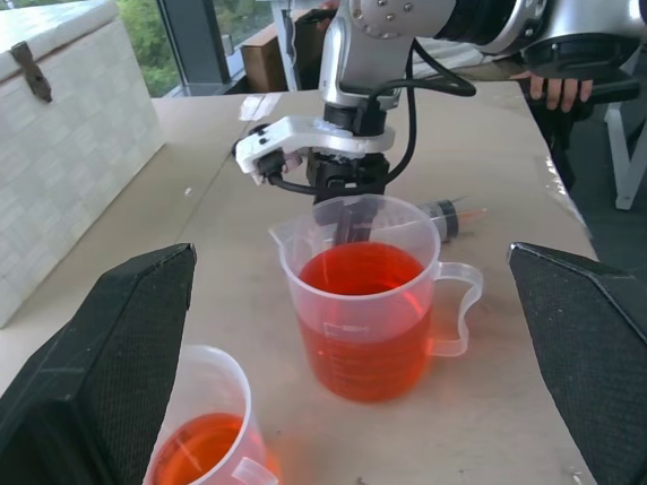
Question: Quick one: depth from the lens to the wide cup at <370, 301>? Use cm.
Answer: 22.2

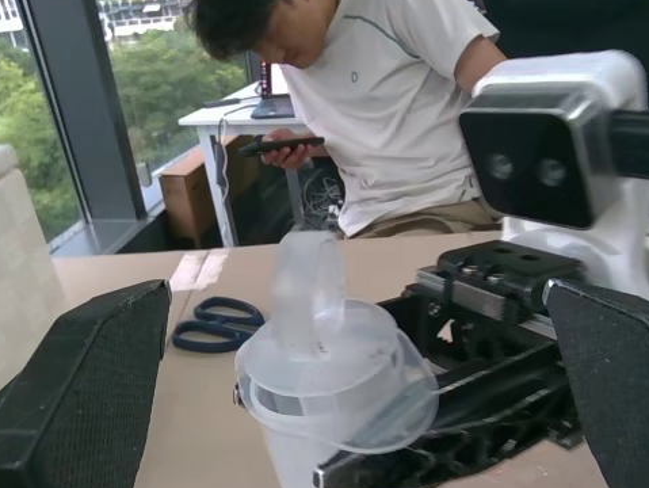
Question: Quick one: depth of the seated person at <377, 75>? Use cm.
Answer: 99.1

